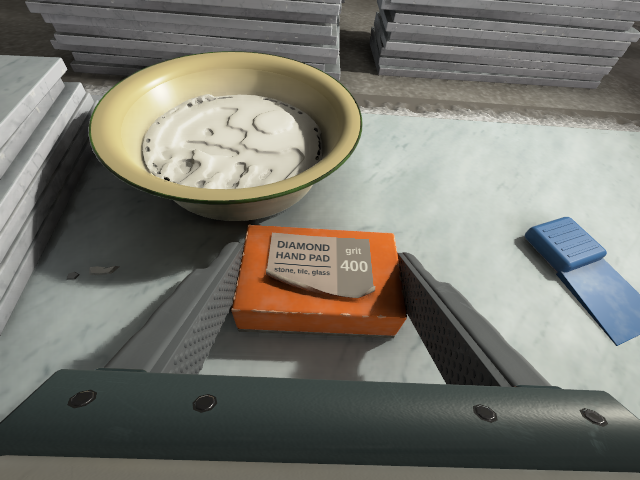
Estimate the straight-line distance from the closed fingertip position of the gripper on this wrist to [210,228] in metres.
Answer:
0.090

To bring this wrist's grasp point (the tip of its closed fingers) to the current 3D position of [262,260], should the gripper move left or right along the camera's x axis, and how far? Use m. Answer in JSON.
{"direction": "left", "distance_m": 0.034}

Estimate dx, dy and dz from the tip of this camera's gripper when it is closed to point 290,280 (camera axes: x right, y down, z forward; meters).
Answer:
(-0.016, 0.006, -0.029)

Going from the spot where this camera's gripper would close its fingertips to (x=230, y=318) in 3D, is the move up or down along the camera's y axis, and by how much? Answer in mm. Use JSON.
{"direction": "down", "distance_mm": 32}

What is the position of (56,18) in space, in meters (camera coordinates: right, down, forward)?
(-0.271, -0.228, 0.336)

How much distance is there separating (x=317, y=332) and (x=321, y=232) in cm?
6.1

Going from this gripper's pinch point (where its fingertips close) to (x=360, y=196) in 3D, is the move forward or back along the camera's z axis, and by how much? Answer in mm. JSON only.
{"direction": "forward", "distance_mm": 65}

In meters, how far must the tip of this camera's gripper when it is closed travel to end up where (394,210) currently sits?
0.093

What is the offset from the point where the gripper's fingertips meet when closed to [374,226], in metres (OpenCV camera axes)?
(0.042, -0.027, 0.045)

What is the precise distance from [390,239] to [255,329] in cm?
9.9

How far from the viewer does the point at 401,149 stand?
316mm

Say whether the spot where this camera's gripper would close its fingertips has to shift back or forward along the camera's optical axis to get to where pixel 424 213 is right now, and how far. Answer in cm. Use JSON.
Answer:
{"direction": "forward", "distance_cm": 5.8}

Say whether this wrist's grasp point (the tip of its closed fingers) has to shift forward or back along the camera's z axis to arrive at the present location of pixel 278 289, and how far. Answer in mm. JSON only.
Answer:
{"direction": "back", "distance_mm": 28}

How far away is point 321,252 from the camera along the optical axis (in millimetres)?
197

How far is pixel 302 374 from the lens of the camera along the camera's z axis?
18.2 cm

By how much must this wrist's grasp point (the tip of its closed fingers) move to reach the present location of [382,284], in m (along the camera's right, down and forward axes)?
(0.036, 0.009, -0.021)

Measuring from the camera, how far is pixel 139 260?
0.719ft

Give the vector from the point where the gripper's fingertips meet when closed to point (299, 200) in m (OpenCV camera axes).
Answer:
(-0.017, -0.048, 0.057)

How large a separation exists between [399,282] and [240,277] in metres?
0.091

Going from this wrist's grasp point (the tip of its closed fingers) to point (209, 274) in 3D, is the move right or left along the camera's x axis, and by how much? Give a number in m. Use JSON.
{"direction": "left", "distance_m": 0.051}
